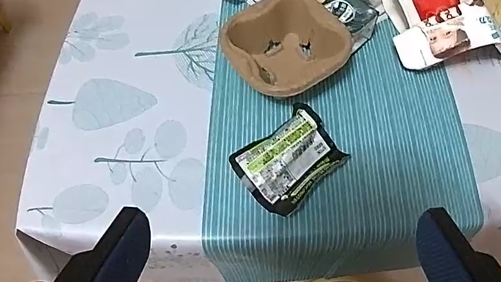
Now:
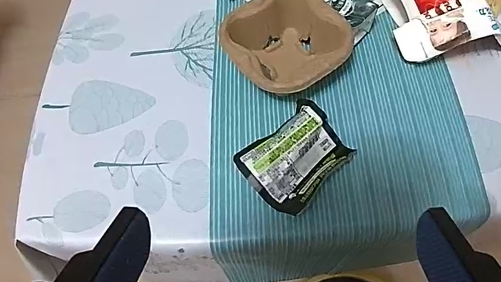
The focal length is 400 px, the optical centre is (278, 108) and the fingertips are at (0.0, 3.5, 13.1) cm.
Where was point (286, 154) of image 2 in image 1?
[279, 156]
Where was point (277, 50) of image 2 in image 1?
[277, 54]
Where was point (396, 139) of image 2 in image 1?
[392, 145]
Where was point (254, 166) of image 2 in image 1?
[248, 167]
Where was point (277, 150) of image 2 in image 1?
[270, 152]
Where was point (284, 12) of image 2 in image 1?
[286, 17]
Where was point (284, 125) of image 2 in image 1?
[280, 128]
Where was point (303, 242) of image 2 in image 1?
[294, 243]
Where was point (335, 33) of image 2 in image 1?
[334, 39]
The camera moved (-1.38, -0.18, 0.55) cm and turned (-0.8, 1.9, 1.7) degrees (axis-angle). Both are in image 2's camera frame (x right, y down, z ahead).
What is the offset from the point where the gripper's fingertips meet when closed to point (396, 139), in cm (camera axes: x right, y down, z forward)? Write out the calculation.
Match in image 1: (392, 145)
Lens distortion: too large to triangulate
Depth by eye ≈ 33.0 cm
Right of the camera ≈ 10.1 cm
Down from the camera ≈ 2.6 cm
Offset = (right, down, depth) − fingertips = (10.1, 2.6, 33.0) − (0.0, 3.5, 13.1) = (10.1, -0.9, 19.9) cm
Would closing now pinch that exact spot? no
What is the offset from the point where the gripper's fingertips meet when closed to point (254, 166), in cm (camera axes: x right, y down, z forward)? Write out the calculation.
Match in image 1: (248, 167)
Lens distortion: small
Without the rotation = (248, 167) rotated by (0.8, -1.9, -1.7) degrees = (236, 163)
Shift in x = 236 − 254 = -18 px
Pixels from centre = 236 − 278 = -42 px
Depth = (focal length × move right − pixels from centre × move ahead) / shift = (400 × (-1.38) − (-42) × 0.55) / (-18) = (-552 − (-23.1)) / (-18) = -528.9 / (-18) = 29.4 cm
Right of the camera = (x − centre x) × depth / focal length = (254 − 278) × 29.4 / 400 = -1.8 cm
Down from the camera = (y − centre y) × depth / focal length = (166 − 108) × 29.4 / 400 = 4.3 cm
Offset = (right, down, depth) − fingertips = (-1.8, 4.3, 29.4) − (0.0, 3.5, 13.1) = (-1.8, 0.8, 16.3) cm
Would closing now pinch that exact spot? no
